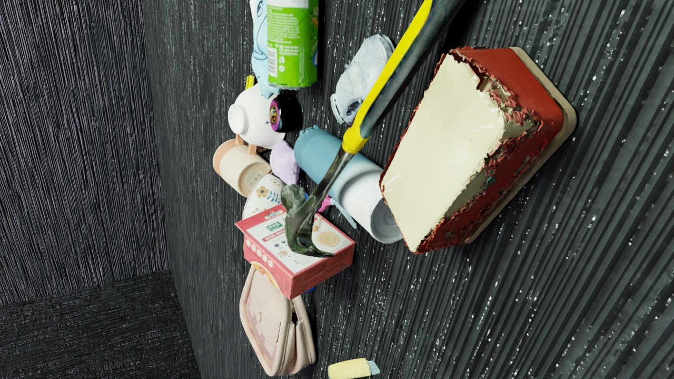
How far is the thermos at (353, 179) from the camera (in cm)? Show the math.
Edge pixels: (304, 129), (402, 239)
Real size across the view ≈ 17.4 cm
Size in the image = √((402 - 304)² + (239 - 129)²) = 147 px
Focal length ≈ 480 px
Depth = focal length · real size / size in the image = 480 · 17.4 / 147 = 56.8 cm
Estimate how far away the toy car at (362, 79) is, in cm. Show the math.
Edge pixels: (386, 35), (336, 120)
Real size across the view ≈ 10.8 cm
Size in the image = √((386 - 336)² + (120 - 35)²) = 99 px
Depth = focal length · real size / size in the image = 480 · 10.8 / 99 = 52.4 cm
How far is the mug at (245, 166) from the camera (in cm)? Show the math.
Edge pixels: (219, 145), (258, 181)
Real size across the view ≈ 10.1 cm
Size in the image = √((258 - 219)² + (181 - 145)²) = 53 px
Depth = focal length · real size / size in the image = 480 · 10.1 / 53 = 91.5 cm
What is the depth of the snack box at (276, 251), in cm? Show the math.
Edge pixels: (236, 223), (351, 263)
Real size across the view ≈ 16.8 cm
Size in the image = √((351 - 236)² + (263 - 223)²) = 122 px
Depth = focal length · real size / size in the image = 480 · 16.8 / 122 = 66.1 cm
